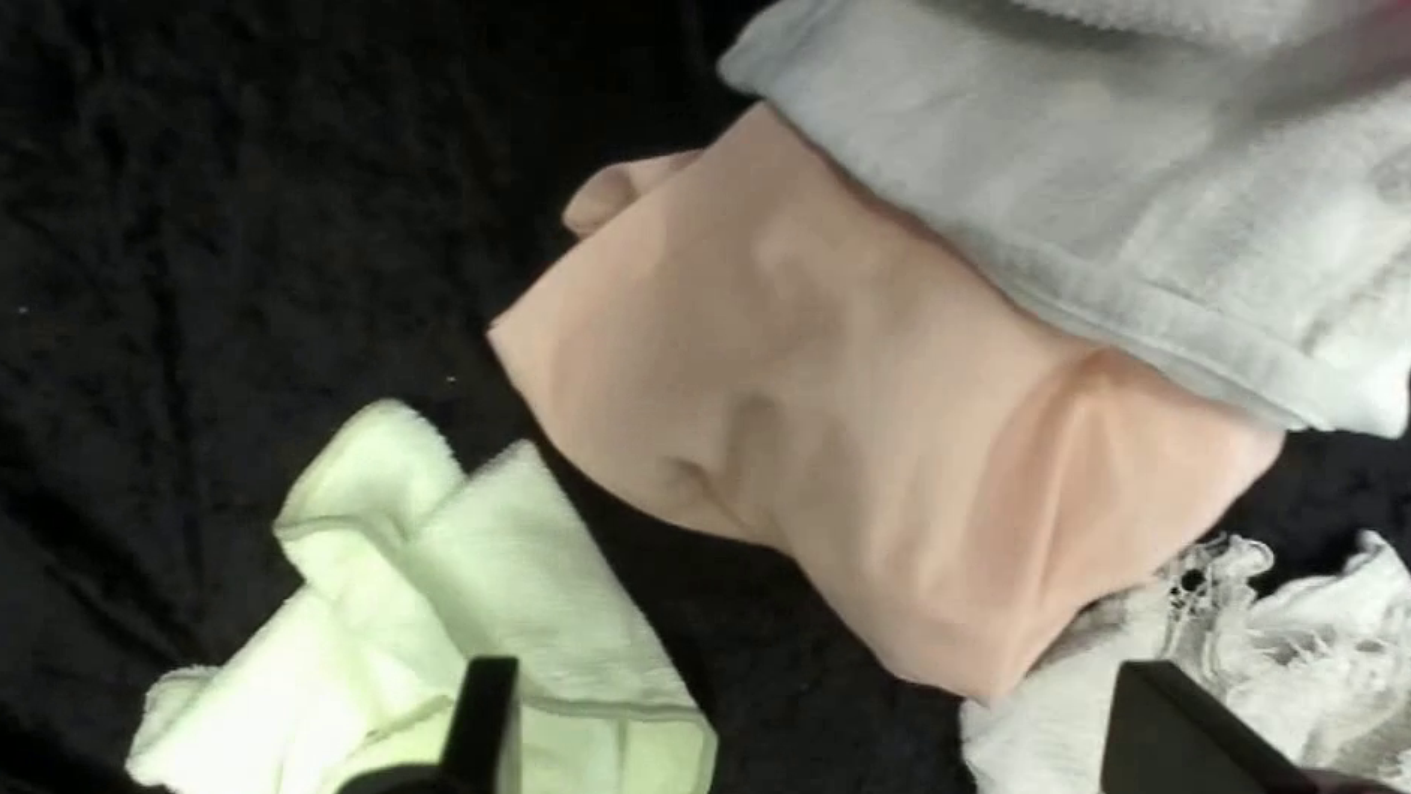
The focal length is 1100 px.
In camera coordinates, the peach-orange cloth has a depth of 29.8 centimeters.
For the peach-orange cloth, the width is 9.4 centimeters.
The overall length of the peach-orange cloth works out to 19.4 centimeters.
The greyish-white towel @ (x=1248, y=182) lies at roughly 28.0 centimeters from the camera.
